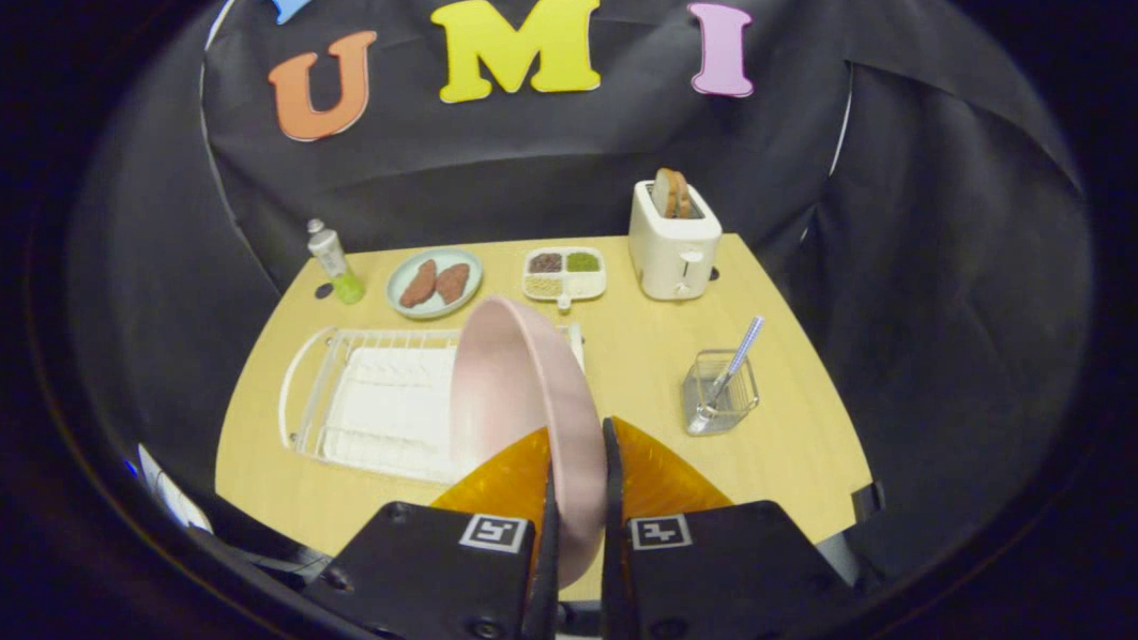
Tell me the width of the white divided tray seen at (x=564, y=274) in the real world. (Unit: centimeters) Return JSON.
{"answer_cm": 16.7}
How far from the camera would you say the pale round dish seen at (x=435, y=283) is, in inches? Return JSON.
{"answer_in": 26.2}
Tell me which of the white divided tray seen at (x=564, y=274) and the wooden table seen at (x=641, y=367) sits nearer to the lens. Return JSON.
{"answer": "wooden table"}
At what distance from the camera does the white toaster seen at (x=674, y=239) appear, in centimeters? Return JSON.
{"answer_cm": 54.2}
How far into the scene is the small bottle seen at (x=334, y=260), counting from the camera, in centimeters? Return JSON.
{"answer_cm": 53.0}
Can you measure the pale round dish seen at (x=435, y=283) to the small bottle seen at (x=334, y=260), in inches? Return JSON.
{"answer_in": 8.8}
